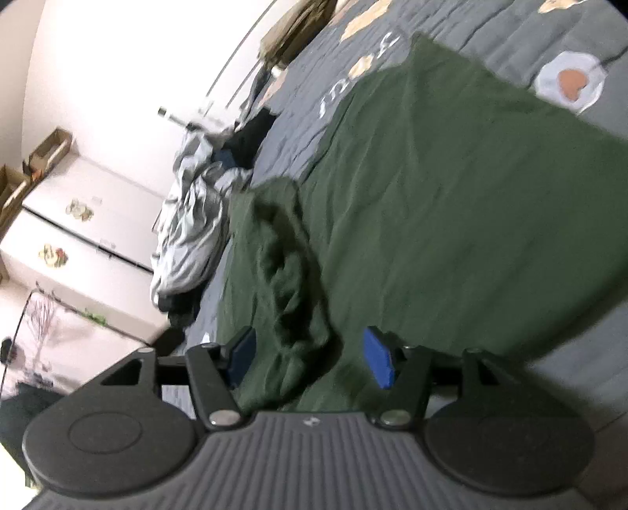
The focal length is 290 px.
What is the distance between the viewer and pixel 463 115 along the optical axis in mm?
142

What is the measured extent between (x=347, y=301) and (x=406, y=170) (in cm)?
9.5

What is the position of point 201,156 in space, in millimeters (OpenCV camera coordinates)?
(-255, -247, 619)

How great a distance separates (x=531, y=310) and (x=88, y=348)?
252.8cm

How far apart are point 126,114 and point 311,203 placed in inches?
89.50

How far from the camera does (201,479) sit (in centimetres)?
3.6

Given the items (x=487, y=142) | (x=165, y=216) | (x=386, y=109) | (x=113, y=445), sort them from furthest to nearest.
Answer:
(x=165, y=216) > (x=386, y=109) > (x=487, y=142) > (x=113, y=445)

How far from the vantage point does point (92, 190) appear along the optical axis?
6.154ft

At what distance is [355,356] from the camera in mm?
152

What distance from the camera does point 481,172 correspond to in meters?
0.13

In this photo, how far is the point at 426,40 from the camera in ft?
0.61

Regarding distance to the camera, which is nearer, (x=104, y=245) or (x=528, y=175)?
(x=528, y=175)

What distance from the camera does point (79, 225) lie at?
1678mm

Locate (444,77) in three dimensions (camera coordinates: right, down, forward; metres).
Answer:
(0.095, -0.131, 0.161)

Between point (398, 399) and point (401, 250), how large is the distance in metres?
0.11

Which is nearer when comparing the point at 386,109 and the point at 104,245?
the point at 386,109

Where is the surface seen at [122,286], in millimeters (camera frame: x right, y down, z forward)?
(-1350, 178, 1778)

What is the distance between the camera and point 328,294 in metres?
0.21

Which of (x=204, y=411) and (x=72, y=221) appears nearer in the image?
(x=204, y=411)

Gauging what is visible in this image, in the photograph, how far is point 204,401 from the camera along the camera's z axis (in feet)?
0.20

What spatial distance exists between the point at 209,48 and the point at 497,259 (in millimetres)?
1946

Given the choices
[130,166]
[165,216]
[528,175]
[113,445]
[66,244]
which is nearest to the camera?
[113,445]

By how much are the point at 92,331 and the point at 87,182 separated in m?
1.24
